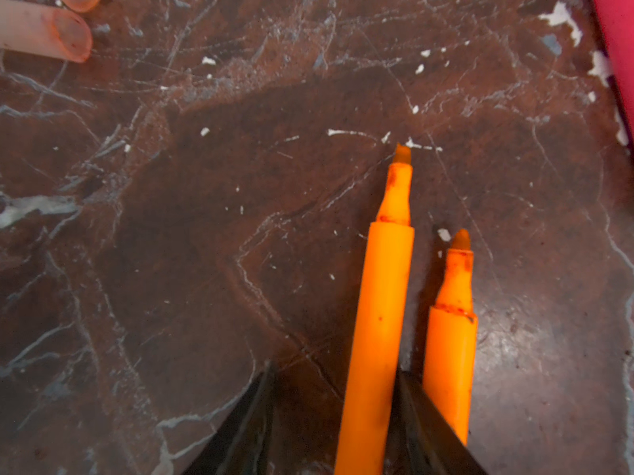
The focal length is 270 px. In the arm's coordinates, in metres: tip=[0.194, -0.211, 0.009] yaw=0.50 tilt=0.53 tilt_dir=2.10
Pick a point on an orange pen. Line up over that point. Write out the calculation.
Orange pen: at (390, 234)
Spot straight below the gripper: (332, 384)
Gap right in the picture ≈ 0.019 m
Gap up in the picture ≈ 0.050 m
Picture right, in the arm's axes = (cos(yaw), sin(yaw)) = (cos(0.50), sin(0.50)) = (0.878, 0.479)
Picture up, in the arm's axes = (-sin(yaw), cos(yaw)) = (-0.479, 0.878)
Move = gap right · picture right + gap up · picture up = 0.019 · (0.878, 0.479) + 0.050 · (-0.479, 0.878) = (-0.007, 0.053) m
New position = tip + move = (0.194, -0.211) + (-0.007, 0.053) = (0.187, -0.158) m
Length of the move = √((-0.007)² + 0.053²) = 0.053 m
Lined up to begin with (within 0.02 m)? 0.053 ≥ 0.02, so no
